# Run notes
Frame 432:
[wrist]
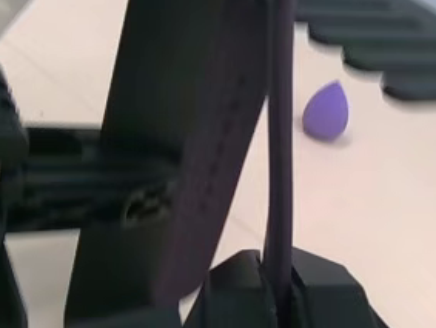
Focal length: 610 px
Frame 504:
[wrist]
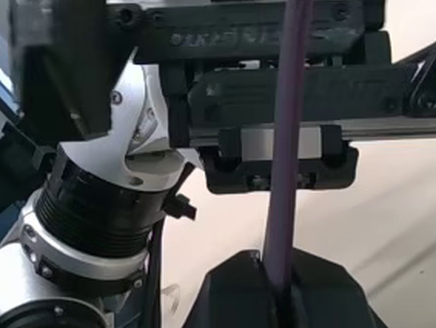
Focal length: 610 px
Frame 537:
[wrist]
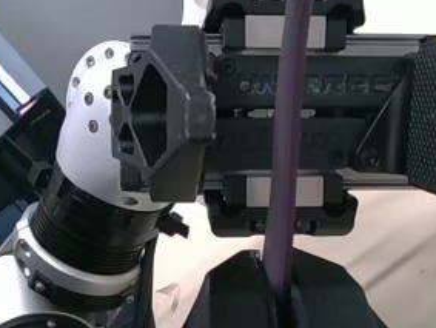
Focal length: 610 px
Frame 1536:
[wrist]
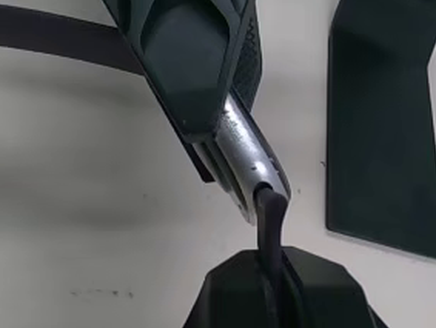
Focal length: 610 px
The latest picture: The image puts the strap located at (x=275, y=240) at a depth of 9 cm.
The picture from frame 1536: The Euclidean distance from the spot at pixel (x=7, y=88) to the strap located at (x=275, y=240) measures 12 cm.
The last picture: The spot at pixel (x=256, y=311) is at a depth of 7 cm.
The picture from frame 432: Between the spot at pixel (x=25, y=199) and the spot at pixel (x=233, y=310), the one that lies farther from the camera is the spot at pixel (x=25, y=199).
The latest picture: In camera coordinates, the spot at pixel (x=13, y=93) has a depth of 18 cm.
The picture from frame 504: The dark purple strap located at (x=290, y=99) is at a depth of 8 cm.
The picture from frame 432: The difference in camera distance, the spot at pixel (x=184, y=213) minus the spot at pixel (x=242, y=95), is 3 cm.
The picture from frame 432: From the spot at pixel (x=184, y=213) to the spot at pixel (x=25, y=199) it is 5 cm.
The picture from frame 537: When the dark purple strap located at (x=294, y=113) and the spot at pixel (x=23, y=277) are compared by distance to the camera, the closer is the dark purple strap located at (x=294, y=113).
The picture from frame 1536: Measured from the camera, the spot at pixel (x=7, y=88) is 18 cm away.
